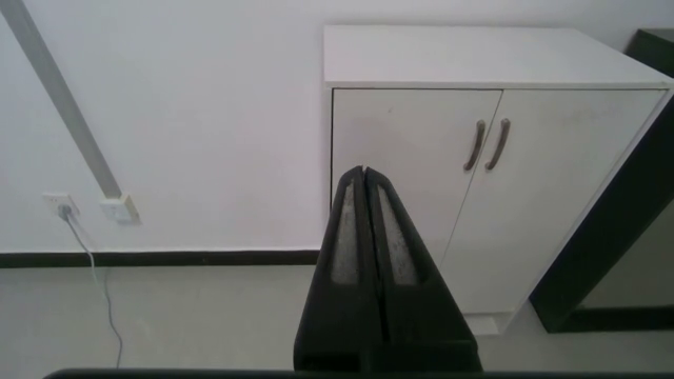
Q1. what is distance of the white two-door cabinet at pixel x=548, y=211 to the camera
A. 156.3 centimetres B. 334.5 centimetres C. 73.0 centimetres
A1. C. 73.0 centimetres

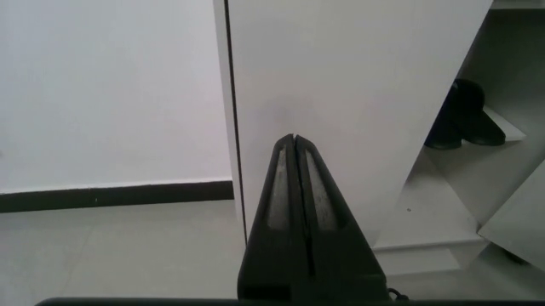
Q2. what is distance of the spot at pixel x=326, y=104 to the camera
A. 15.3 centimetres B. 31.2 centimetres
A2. B. 31.2 centimetres

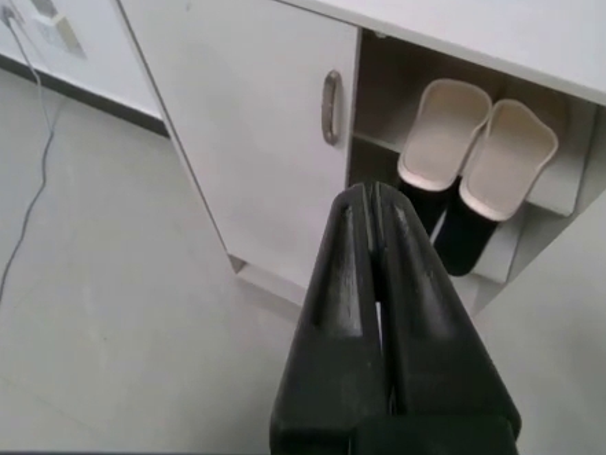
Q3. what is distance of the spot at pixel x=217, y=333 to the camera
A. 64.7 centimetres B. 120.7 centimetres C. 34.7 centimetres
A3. B. 120.7 centimetres

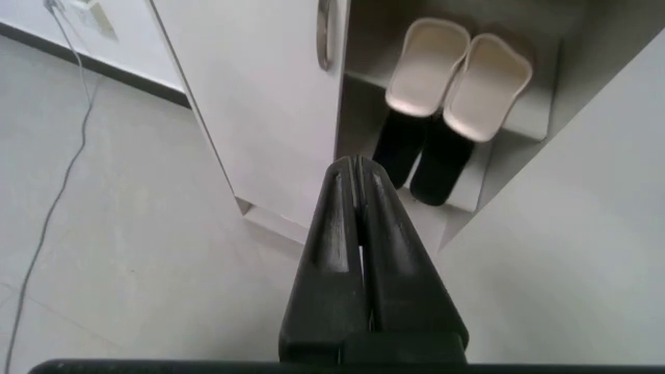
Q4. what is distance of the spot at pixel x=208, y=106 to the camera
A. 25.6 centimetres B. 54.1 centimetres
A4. B. 54.1 centimetres

